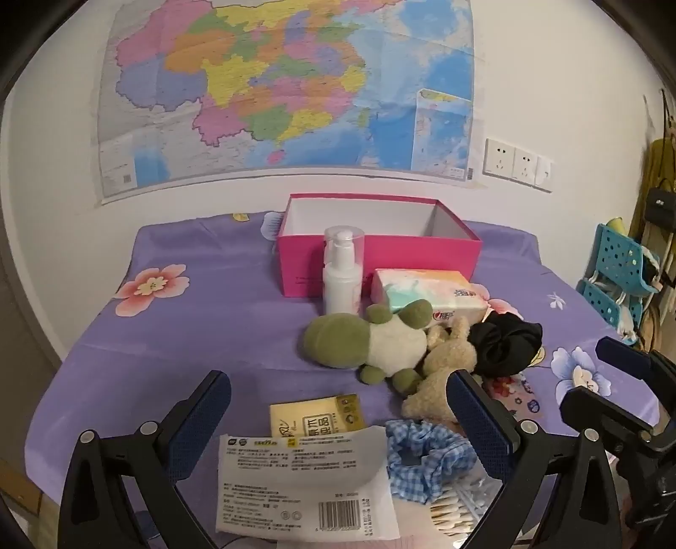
1. What's the depth to point (449,451) (centimetres)?
12.5cm.
2. What's the depth to the open pink box at (380,249) (centimetres)?
32.8cm.
3. What's the depth to the blue checked scrunchie at (427,457) (centimetres)?
12.8cm.
4. What's the depth to the black scrunchie at (505,344) (centimetres)?
20.3cm.
5. What's the depth to the white pump bottle at (343,270) (centimetres)?
27.6cm.
6. What's the depth to the white labelled pack at (304,478) (centimetres)?
12.6cm.
7. Check whether the distance from the camera to the purple flowered cloth at (190,338) is below 13cm. Reply YES or NO.
NO.
8. Work out how far the black scrunchie at (505,344) is from the yellow packet at (317,416). Answer in centimetres.
18.2cm.
